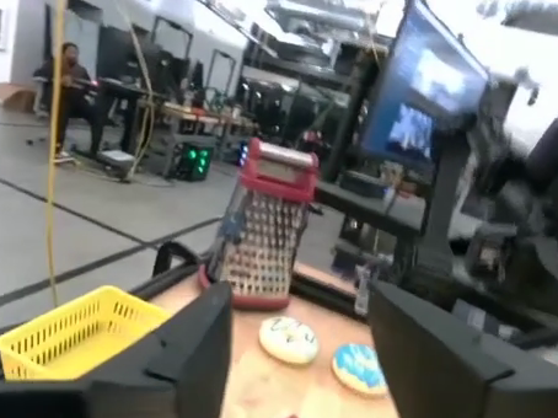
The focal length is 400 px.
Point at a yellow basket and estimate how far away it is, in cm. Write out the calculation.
Pixel: (60, 344)
Endpoints: (5, 373), (147, 302)
Apparent span = √((147 − 5)² + (373 − 302)²) = 159 px
Actual span ≈ 15.2 cm
Depth = focal length × actual span ÷ apparent span = 400 × 15.2 ÷ 159 = 38.2 cm
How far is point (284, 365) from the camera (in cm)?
51.4
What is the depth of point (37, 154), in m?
4.054
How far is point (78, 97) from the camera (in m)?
3.995
